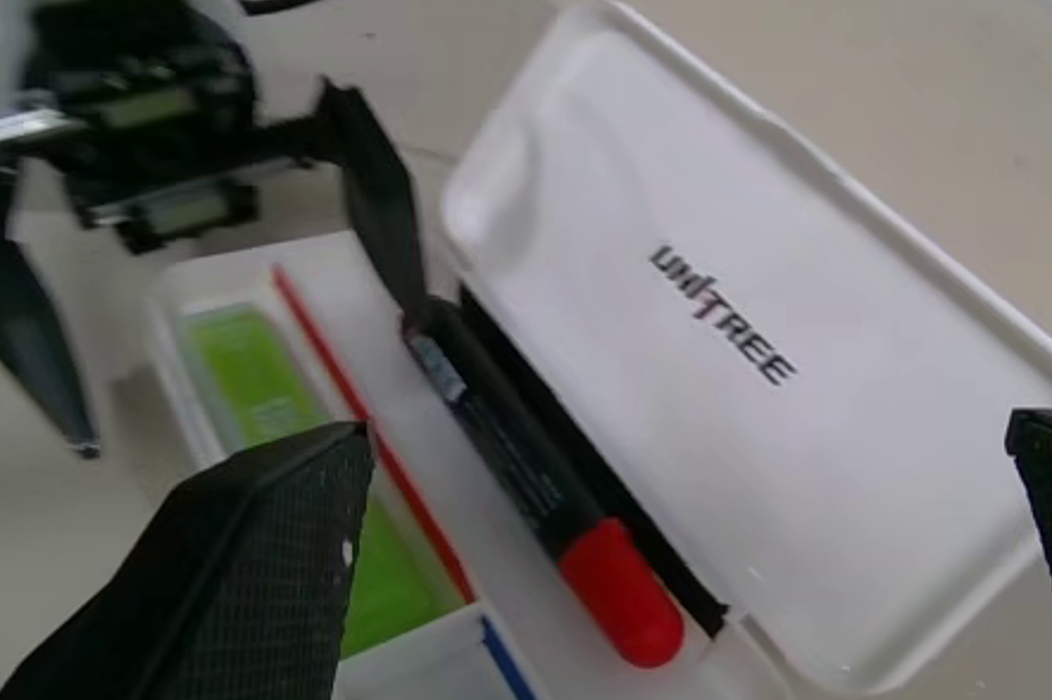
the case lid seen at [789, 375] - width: 8.3 centimeters
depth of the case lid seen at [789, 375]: 19.5 centimeters
